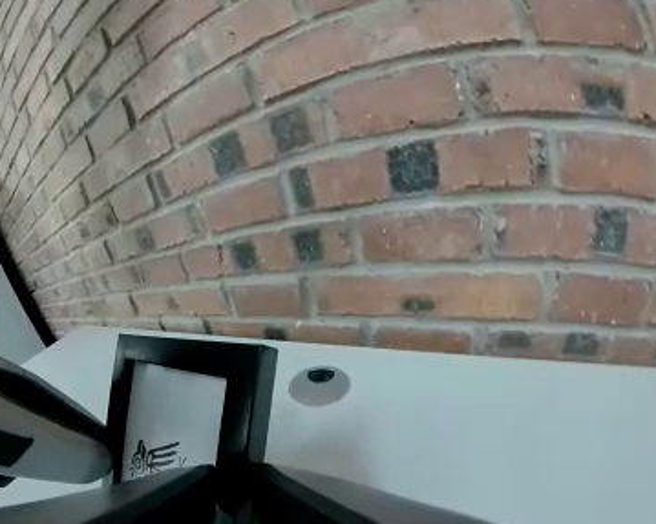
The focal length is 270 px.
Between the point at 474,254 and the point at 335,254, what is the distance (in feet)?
0.44

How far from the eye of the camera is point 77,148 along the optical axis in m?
0.35

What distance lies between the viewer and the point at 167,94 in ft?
0.94

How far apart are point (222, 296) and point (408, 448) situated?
11.80 inches

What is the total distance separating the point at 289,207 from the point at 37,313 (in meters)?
1.16

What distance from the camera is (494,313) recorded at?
27.1cm

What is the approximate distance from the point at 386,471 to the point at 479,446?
72 millimetres

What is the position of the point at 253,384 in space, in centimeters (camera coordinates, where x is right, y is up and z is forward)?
(-2.8, -4.8, 9.8)

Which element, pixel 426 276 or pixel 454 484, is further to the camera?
pixel 426 276

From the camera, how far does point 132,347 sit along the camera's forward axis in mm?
114

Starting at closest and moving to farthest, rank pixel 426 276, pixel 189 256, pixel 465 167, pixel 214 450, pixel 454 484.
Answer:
pixel 214 450 < pixel 454 484 < pixel 465 167 < pixel 426 276 < pixel 189 256

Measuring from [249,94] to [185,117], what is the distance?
88 mm

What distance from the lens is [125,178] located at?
345 mm

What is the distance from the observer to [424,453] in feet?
0.56

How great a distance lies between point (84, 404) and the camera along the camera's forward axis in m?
0.23

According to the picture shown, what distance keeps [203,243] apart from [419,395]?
308 millimetres

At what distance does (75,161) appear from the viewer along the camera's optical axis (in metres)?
0.36

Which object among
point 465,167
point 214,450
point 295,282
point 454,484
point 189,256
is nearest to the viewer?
point 214,450

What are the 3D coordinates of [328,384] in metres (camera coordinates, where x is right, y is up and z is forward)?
(0.004, -0.116, 0.252)

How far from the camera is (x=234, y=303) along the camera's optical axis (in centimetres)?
36.6

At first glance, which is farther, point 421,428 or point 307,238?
point 307,238

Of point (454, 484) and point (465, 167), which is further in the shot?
point (465, 167)

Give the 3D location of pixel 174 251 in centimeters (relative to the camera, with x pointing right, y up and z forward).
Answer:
(-22.0, 2.5, 36.8)
